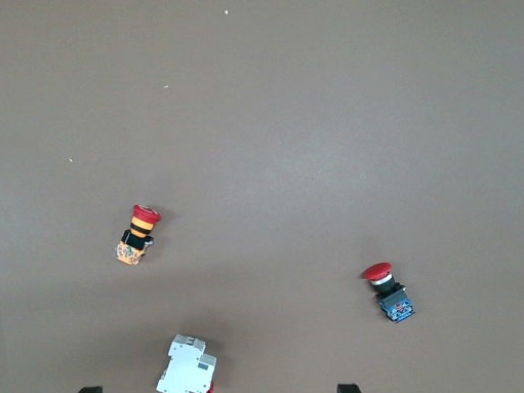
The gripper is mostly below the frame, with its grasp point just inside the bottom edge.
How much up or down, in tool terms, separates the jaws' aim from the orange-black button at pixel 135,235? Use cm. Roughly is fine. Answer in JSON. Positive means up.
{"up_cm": 3}
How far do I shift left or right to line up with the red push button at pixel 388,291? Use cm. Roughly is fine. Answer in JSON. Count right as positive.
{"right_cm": 21}
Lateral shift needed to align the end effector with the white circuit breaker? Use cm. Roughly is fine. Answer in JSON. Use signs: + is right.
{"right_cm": -7}
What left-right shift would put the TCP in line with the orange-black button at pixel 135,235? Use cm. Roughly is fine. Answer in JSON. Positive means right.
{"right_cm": -13}
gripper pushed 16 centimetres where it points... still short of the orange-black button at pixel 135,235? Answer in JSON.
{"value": true}
